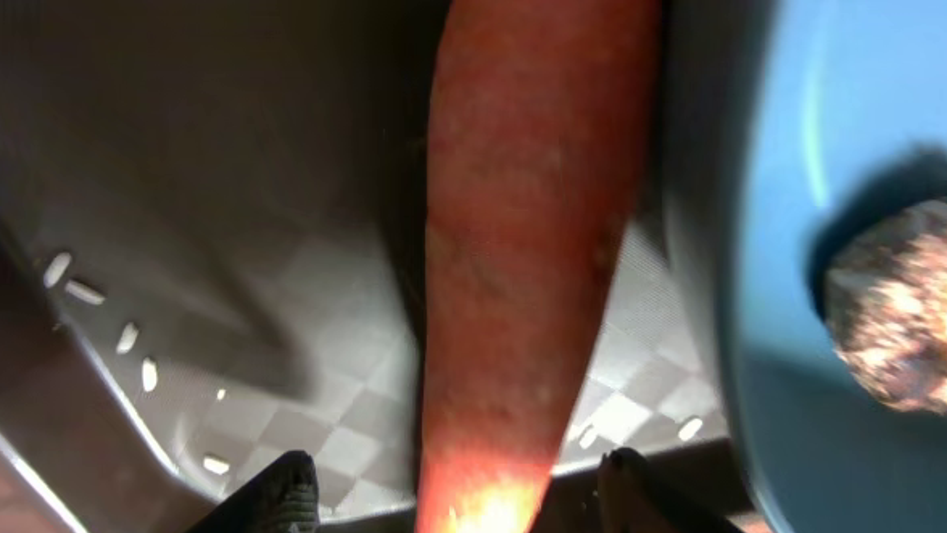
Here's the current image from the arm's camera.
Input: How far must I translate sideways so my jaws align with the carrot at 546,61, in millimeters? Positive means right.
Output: 11
